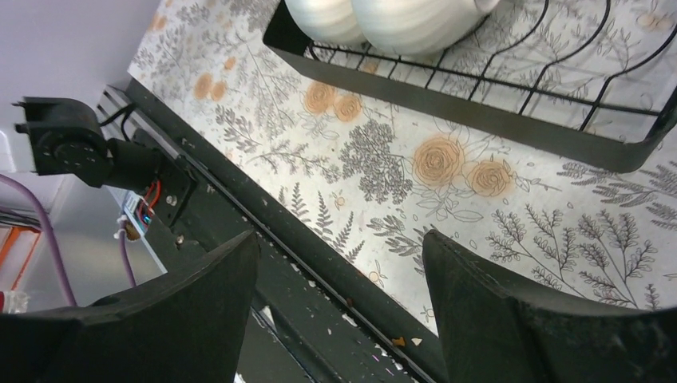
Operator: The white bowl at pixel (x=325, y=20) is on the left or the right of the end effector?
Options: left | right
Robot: left
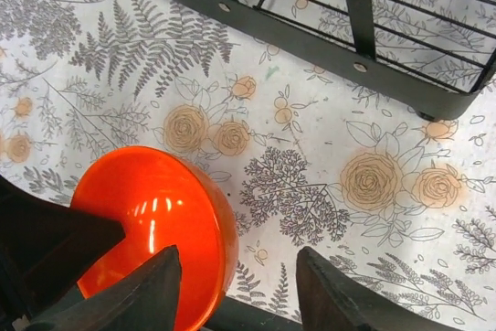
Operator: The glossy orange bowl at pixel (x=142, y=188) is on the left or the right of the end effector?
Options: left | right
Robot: left
